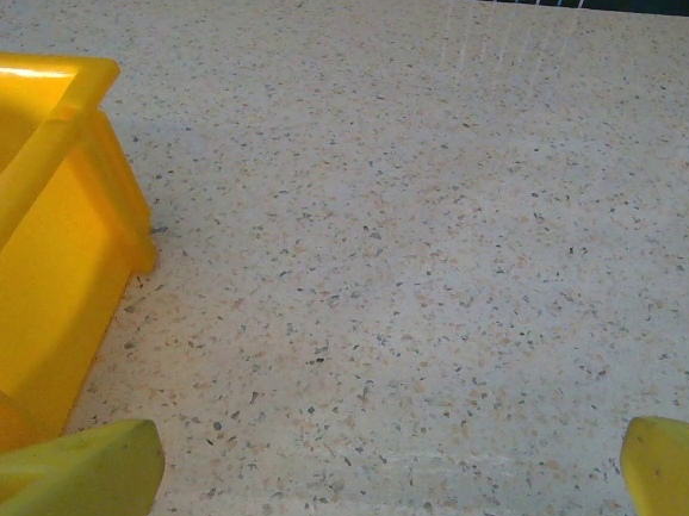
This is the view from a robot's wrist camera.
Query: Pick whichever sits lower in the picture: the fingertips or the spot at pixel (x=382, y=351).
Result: the fingertips
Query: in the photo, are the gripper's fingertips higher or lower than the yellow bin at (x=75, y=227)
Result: lower
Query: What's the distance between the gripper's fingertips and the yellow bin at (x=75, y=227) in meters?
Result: 0.133
